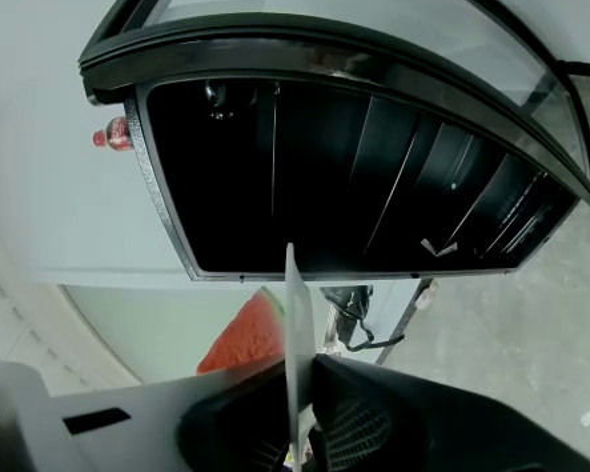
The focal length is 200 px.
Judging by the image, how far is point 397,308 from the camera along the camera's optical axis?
3.565 ft

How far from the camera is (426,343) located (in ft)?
3.185

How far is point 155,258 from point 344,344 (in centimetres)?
129.6

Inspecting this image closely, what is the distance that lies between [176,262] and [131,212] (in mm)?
289

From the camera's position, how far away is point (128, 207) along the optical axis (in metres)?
0.706

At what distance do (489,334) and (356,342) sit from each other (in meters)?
0.836

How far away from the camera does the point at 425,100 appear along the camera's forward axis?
8.14 inches

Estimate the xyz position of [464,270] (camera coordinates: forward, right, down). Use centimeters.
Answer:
(48.5, 51.2, 9.2)

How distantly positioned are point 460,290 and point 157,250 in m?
1.473

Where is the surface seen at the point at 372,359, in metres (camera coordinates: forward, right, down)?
(1.348, 0.606, 0.975)

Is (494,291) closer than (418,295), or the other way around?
(494,291)

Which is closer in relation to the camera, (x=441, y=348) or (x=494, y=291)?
(x=494, y=291)

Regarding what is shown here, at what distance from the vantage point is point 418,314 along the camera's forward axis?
1.087 metres

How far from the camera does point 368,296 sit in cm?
102.5

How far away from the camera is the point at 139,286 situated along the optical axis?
921 mm

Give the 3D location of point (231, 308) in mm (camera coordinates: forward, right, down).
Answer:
(1155, -395, 434)

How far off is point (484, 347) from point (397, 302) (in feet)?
1.743

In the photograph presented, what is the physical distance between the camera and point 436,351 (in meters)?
0.884

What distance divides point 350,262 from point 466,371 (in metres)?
0.946

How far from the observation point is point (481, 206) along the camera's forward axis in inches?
21.35
